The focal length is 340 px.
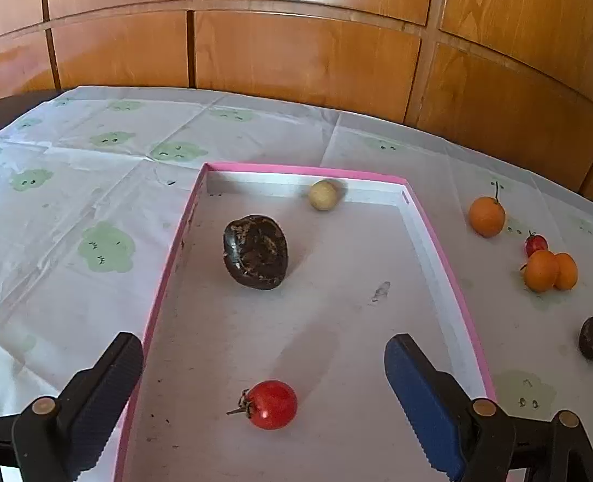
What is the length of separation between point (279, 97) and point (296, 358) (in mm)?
450

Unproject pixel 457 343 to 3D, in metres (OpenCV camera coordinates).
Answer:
(0.105, 0.065, 0.191)

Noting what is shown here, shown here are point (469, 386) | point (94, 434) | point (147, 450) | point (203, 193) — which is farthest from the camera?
point (203, 193)

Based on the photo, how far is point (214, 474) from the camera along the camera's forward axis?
0.435ft

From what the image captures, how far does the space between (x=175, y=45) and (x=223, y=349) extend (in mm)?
529

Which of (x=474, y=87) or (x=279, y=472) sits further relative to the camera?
(x=474, y=87)

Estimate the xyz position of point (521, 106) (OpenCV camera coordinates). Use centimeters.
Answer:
(36.9, -21.3, 42.0)

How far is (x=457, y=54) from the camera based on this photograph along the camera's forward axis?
405mm

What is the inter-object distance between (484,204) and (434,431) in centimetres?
29.1

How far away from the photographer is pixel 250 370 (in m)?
0.18

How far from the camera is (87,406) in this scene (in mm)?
63

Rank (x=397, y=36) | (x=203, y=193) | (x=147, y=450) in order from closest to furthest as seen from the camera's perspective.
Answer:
1. (x=147, y=450)
2. (x=203, y=193)
3. (x=397, y=36)

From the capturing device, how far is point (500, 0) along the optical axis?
323 mm

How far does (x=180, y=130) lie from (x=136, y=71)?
0.922 feet

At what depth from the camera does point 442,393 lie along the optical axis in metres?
0.08

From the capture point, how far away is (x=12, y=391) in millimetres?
135

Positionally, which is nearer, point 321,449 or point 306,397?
point 321,449

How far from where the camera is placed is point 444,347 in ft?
0.67

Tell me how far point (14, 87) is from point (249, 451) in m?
0.99

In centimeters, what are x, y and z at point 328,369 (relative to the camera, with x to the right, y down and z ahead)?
(2.0, 7.5, 18.5)

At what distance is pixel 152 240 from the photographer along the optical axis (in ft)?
0.81

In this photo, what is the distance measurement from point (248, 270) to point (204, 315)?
40 mm

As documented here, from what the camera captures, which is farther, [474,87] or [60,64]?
[60,64]
